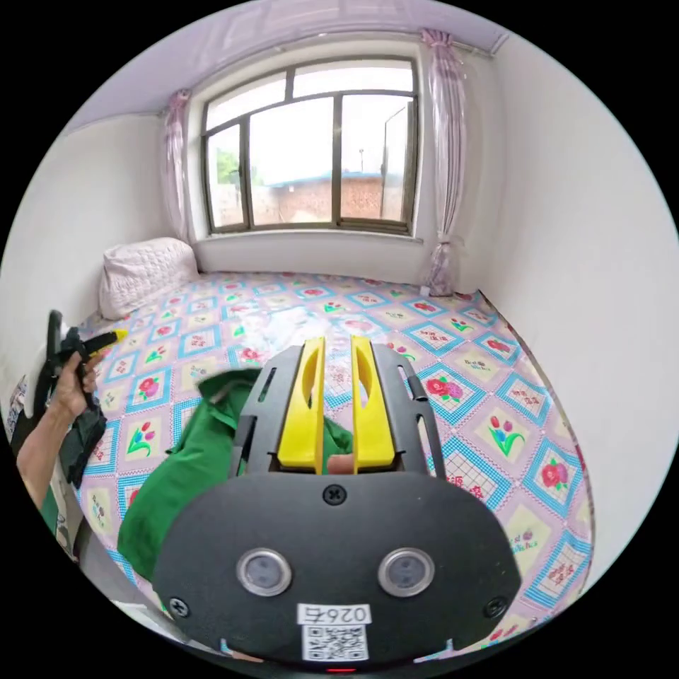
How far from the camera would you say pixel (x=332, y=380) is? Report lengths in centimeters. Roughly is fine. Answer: About 76 cm
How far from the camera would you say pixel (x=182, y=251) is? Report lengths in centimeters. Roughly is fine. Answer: About 160 cm
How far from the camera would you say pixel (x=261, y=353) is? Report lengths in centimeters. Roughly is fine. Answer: About 86 cm
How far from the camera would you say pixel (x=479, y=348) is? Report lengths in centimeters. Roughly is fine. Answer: About 99 cm
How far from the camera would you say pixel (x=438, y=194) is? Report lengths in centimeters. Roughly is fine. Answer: About 124 cm
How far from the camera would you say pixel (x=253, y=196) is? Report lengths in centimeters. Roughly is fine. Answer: About 169 cm
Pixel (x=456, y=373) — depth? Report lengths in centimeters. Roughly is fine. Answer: About 80 cm
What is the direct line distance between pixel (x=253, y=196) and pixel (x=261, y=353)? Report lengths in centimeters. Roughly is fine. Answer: About 193 cm
